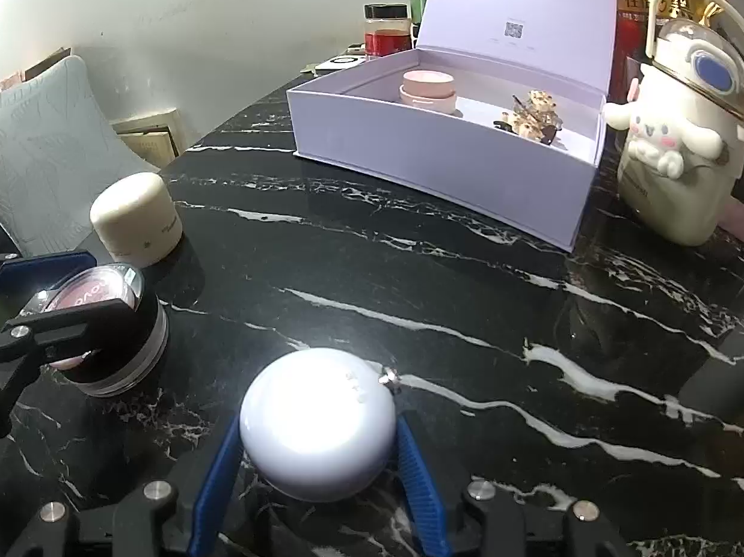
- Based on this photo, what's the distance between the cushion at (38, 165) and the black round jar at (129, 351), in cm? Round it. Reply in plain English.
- 78 centimeters or so.
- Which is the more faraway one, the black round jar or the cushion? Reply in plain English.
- The cushion sits farther back.
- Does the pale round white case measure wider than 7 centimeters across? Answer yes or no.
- No
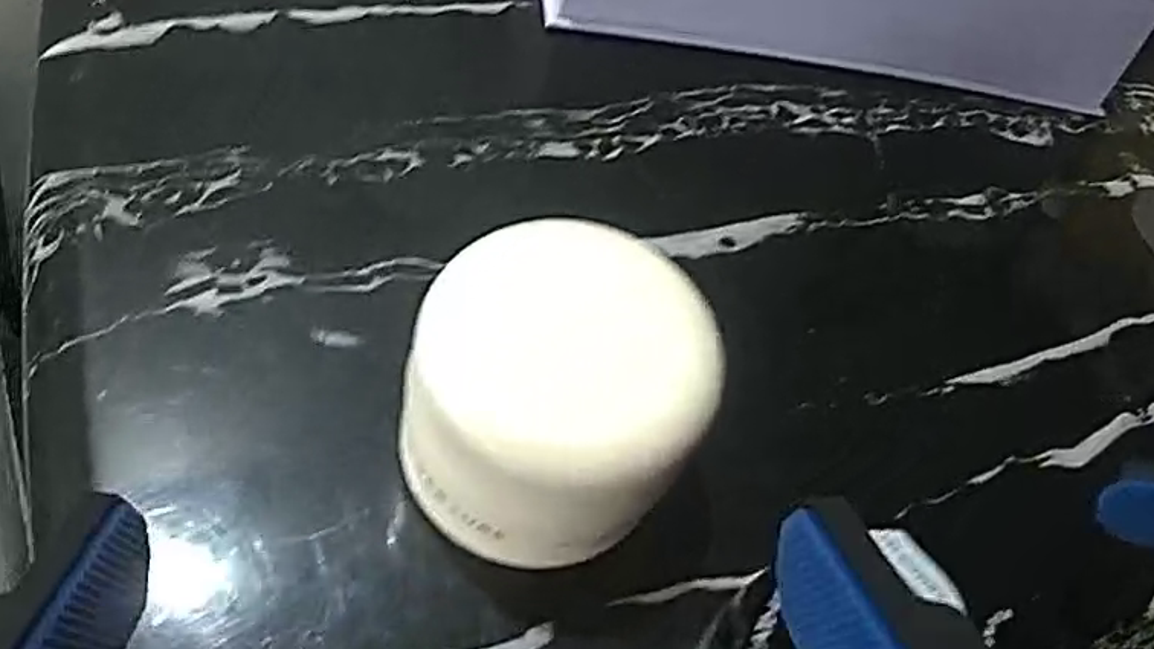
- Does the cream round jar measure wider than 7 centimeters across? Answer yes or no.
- No
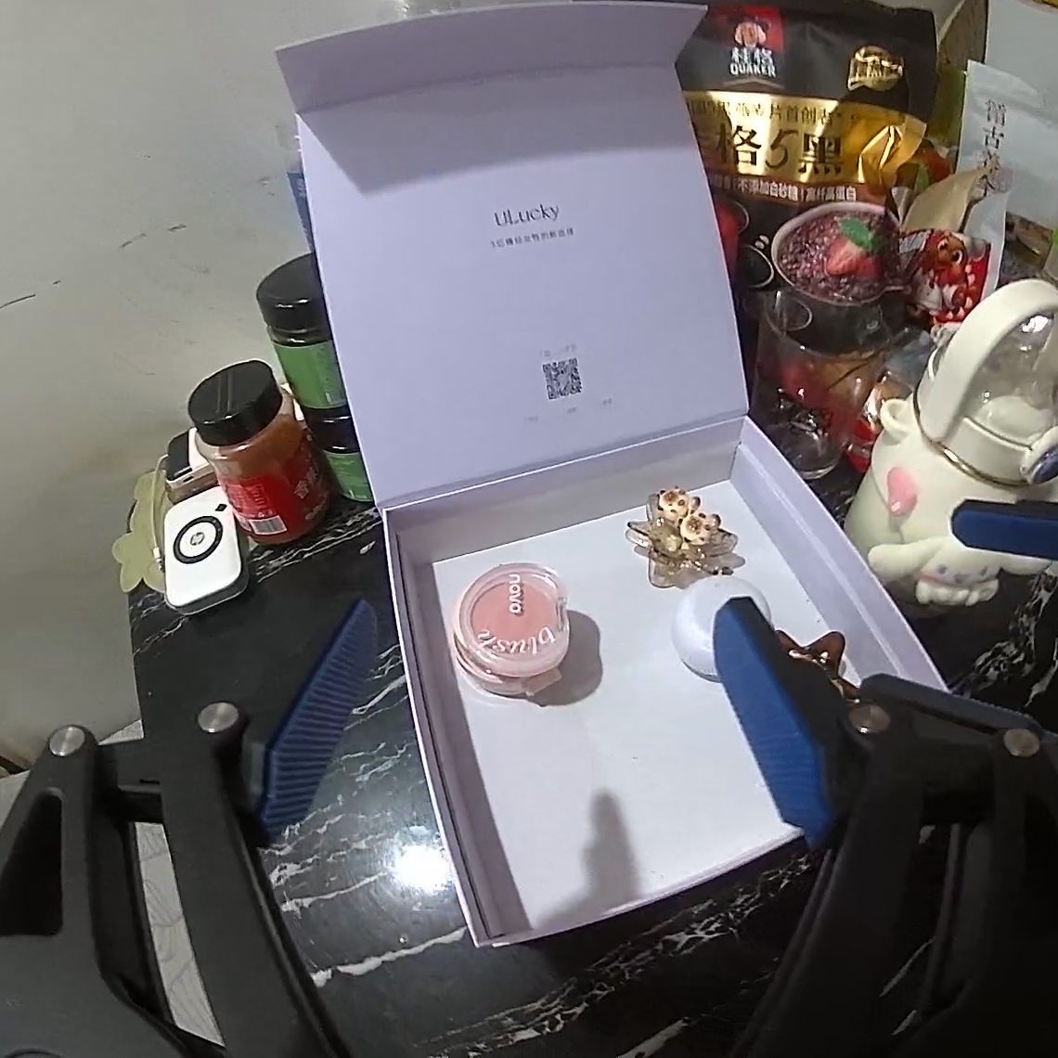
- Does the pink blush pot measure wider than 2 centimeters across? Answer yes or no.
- Yes
